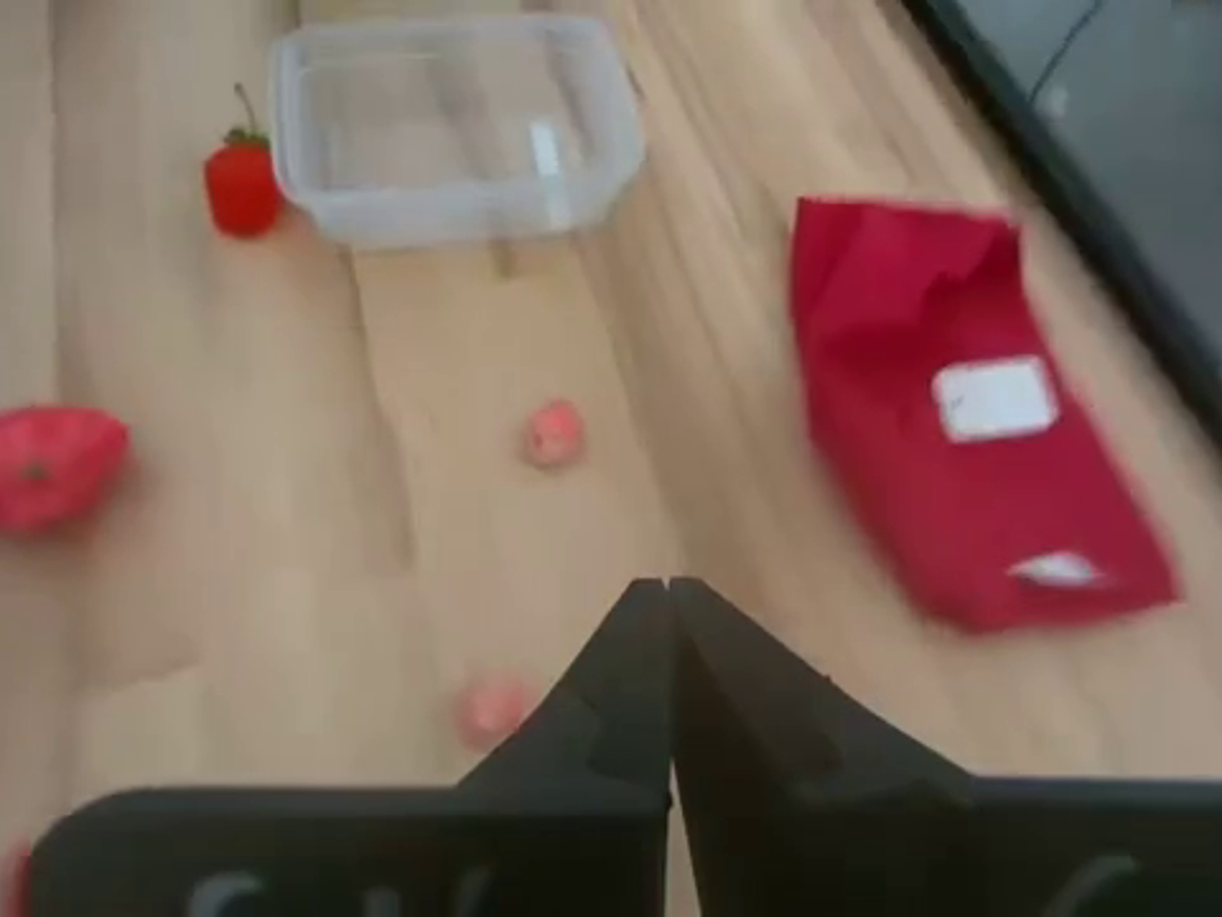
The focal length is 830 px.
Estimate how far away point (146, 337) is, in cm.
38.7
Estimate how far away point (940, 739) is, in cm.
33.5
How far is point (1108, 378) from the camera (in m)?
0.424
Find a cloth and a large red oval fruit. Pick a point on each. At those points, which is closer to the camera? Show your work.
Cloth: at (1004, 523), depth ≈ 36.4 cm
Large red oval fruit: at (31, 462), depth ≈ 30.9 cm
Compare the depths: 30.9 < 36.4
Closer: large red oval fruit
